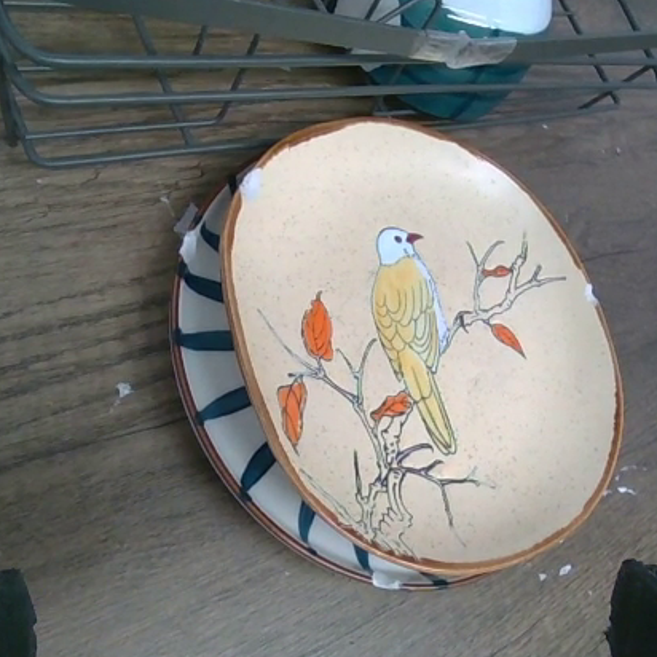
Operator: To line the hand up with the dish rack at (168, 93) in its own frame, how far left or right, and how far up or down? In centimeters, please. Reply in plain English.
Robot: Move the gripper 6.0 centimeters left and 7.0 centimeters up.
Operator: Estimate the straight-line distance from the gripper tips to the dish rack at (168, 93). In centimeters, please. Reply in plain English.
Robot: Distance from the fingertips to the dish rack at (168, 93): 22.0 centimeters.
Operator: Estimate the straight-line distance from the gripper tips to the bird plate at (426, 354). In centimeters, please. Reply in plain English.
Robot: Distance from the fingertips to the bird plate at (426, 354): 18.6 centimeters.
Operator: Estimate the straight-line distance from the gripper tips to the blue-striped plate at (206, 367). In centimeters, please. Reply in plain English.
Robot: Distance from the fingertips to the blue-striped plate at (206, 367): 14.0 centimeters.
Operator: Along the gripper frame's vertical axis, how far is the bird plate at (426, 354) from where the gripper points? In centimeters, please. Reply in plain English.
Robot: The gripper should go 3.3 centimeters down.
